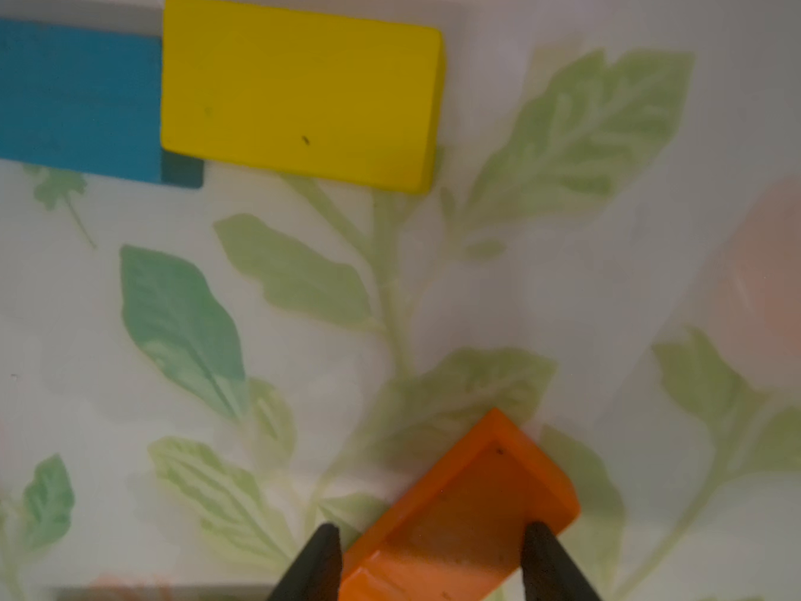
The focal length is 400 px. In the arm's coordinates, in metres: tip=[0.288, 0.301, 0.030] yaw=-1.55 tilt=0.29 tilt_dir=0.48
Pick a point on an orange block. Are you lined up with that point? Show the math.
Orange block: pixel (457, 522)
Where the gripper would land: (436, 528)
Error right in the image ≈ 0.005 m
Error up in the image ≈ 0.002 m
Image right, in the arm's axes = (cos(yaw), sin(yaw)) = (cos(-1.55), sin(-1.55)) = (0.021, -1.000)
Image up, in the arm's axes = (-sin(yaw), cos(yaw)) = (1.000, 0.021)
Move = error right × image right + error up × image up = 0.005 × (0.021, -1.000) + 0.002 × (1.000, 0.021) = (0.002, -0.005) m
Goal = tip + move = (0.288, 0.301) + (0.002, -0.005) = (0.290, 0.296) m
Length of the move = √(0.002² + (-0.005)²) = 0.005 m
Lined up (within 0.02 m)? 0.005 < 0.02, so yes
